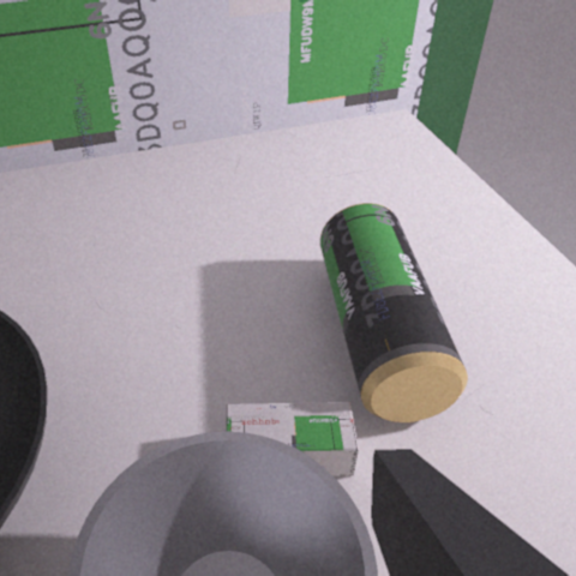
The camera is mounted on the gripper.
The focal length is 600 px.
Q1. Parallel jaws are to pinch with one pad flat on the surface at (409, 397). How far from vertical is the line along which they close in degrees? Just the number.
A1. 90

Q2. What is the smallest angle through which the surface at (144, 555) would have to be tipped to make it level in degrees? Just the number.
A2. 59

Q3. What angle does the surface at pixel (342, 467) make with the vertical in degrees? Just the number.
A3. 0

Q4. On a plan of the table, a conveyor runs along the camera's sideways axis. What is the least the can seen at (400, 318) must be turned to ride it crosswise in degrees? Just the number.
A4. 9

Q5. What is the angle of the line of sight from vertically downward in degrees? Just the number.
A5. 48

